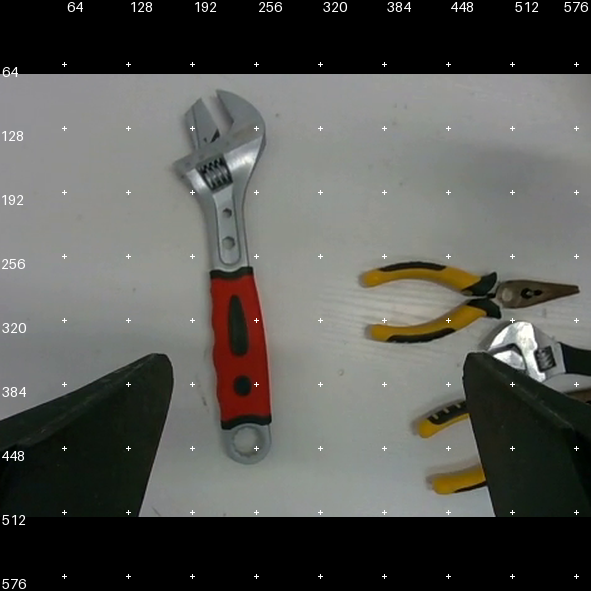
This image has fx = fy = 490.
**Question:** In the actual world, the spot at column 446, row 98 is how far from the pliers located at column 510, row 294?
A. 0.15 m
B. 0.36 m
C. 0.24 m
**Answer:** A.

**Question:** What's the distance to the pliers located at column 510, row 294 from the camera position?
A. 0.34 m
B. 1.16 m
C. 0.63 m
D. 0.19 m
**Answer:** A.

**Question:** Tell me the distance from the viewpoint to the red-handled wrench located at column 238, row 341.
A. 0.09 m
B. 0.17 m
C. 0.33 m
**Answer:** C.

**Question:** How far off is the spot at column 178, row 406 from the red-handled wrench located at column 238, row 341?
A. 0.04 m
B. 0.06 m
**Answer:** B.

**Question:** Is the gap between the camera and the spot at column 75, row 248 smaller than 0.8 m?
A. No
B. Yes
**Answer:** B.

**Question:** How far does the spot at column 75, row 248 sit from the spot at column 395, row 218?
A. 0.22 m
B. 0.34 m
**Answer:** A.

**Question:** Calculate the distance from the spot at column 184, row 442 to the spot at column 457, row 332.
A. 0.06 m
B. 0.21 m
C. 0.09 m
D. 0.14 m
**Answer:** B.

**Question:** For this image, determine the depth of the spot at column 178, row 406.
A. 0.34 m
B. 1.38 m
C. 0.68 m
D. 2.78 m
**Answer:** A.

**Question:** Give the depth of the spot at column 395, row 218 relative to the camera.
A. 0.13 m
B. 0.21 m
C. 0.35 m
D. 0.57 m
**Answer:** C.

